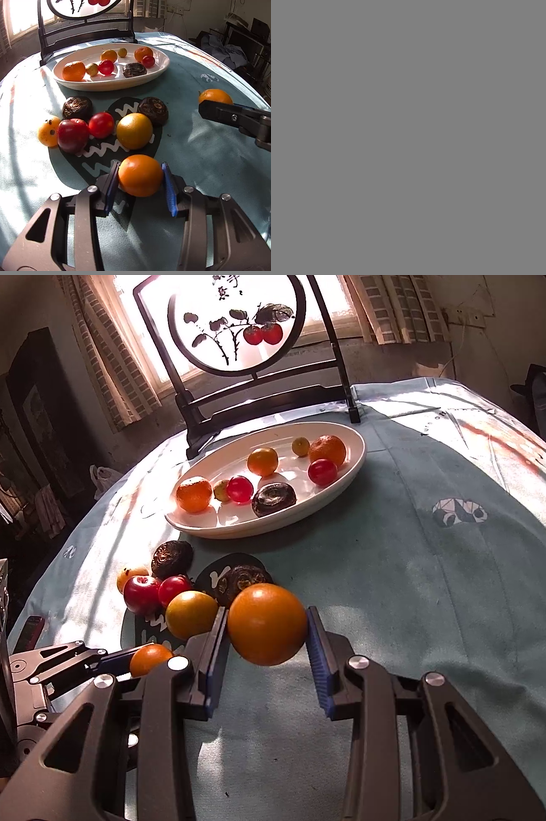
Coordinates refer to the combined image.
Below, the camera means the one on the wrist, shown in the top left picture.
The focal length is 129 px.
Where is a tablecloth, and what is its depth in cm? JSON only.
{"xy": [203, 146], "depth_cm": 15.2}
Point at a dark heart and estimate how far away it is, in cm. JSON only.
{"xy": [106, 146], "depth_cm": 14.5}
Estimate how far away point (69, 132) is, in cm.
11.9
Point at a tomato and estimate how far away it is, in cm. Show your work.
Location: (101, 125)
Edges: (98, 112), (104, 138)
Size in the image = sqrt((104 - 98)^2 + (138 - 112)^2) = 27 px
Real size ≈ 3.1 cm
Distance = focal length * real size / size in the image = 129 * 3.1 / 27 = 14.8 cm
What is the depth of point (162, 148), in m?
0.15
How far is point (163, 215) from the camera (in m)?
0.10
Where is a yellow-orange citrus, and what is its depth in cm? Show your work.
Location: (134, 130)
Edges: (120, 144), (148, 118)
Size in the image = sqrt((148 - 120)^2 + (144 - 118)^2) = 38 px
Real size ≈ 4.0 cm
Distance = focal length * real size / size in the image = 129 * 4.0 / 38 = 13.6 cm
